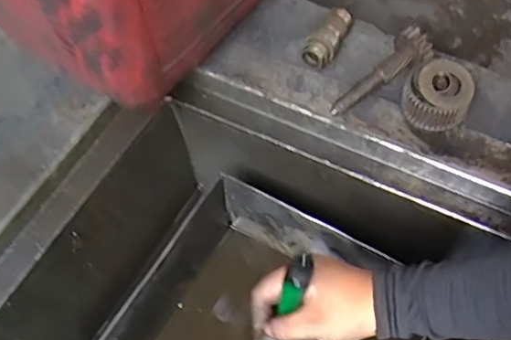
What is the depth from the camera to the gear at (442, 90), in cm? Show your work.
Edges: (439, 57), (438, 132)
Actual size parallel to the image plane ≈ 7.1 cm
Apparent size = √((439 - 438)² + (132 - 57)²) = 75 px
Focal length ≈ 550 px
Depth = focal length × actual size / apparent size = 550 × 7.1 / 75 = 52.1 cm
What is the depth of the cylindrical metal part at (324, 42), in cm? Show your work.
Edges: (342, 8), (310, 66)
Actual size parallel to the image plane ≈ 6.6 cm
Apparent size = √((342 - 310)² + (66 - 8)²) = 66 px
Depth = focal length × actual size / apparent size = 550 × 6.6 / 66 = 55.0 cm
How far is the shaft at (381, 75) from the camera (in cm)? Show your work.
Edges: (330, 110), (431, 43)
Actual size parallel to the image plane ≈ 11.7 cm
Apparent size = √((431 - 330)² + (110 - 43)²) = 121 px
Depth = focal length × actual size / apparent size = 550 × 11.7 / 121 = 53.2 cm
